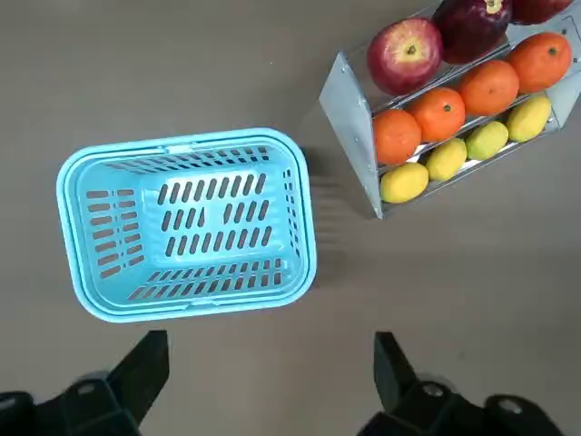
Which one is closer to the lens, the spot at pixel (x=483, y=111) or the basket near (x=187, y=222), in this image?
The spot at pixel (x=483, y=111) is nearer.
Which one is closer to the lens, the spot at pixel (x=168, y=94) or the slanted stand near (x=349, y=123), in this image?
The slanted stand near (x=349, y=123) is nearer.
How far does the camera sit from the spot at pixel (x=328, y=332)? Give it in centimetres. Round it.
I'd estimate 66cm.
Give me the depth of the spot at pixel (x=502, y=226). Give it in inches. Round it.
Its depth is about 25in.
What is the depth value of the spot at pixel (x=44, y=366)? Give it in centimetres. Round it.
Estimated at 65cm.
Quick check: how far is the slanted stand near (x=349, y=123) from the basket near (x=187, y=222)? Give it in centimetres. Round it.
It comes to 33cm.
